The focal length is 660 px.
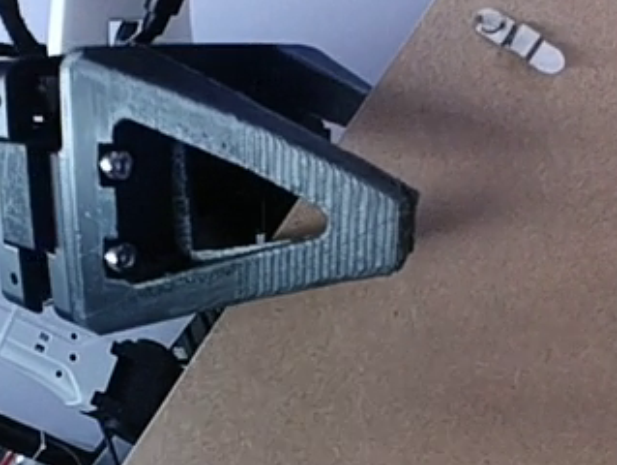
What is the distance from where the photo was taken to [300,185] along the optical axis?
124mm

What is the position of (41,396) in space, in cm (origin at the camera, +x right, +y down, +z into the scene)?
(-34.1, 20.6, 78.2)

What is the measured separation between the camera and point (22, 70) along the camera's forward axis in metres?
0.144

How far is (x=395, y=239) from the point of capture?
12.1 centimetres

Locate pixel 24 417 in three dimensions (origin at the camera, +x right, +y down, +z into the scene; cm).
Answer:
(-36.8, 23.7, 78.1)

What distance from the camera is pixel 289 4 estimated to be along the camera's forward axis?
707 millimetres

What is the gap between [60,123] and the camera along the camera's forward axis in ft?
0.494

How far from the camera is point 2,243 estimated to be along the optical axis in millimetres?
155

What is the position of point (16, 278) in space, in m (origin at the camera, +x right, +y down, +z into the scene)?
(-0.074, 0.011, 0.157)

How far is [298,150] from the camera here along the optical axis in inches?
4.86

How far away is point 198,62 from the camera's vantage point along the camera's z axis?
0.179 meters

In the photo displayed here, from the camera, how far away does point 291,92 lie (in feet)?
0.628
